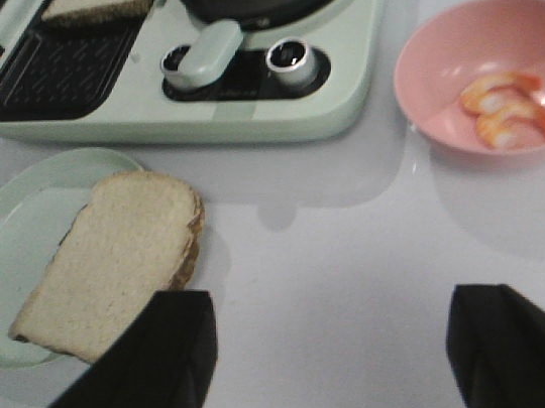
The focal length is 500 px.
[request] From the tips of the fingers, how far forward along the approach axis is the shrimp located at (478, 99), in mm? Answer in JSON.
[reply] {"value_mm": 247}
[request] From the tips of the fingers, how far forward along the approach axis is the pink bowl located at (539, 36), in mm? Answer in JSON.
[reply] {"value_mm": 253}
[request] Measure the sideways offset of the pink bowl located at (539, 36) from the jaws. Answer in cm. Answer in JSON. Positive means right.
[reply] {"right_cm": 14.2}
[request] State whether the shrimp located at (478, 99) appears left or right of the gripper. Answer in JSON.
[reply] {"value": "right"}
